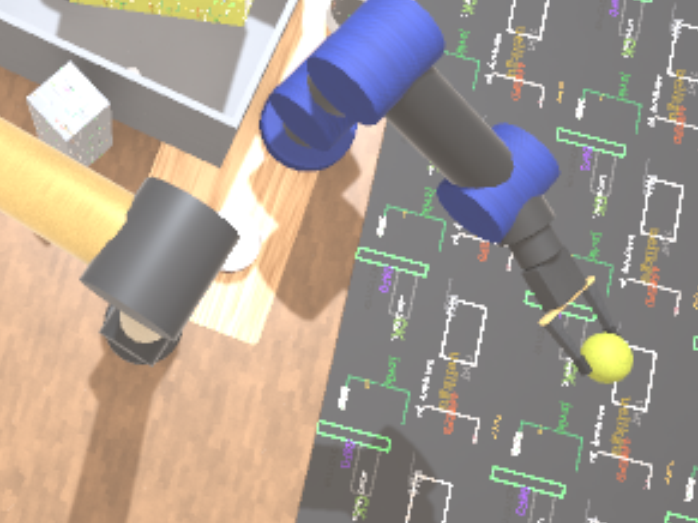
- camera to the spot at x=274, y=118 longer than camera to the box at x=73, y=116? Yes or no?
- Yes
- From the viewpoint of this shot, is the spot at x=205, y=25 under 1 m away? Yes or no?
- No
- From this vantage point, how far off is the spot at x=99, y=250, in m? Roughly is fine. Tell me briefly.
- Approximately 0.7 m.
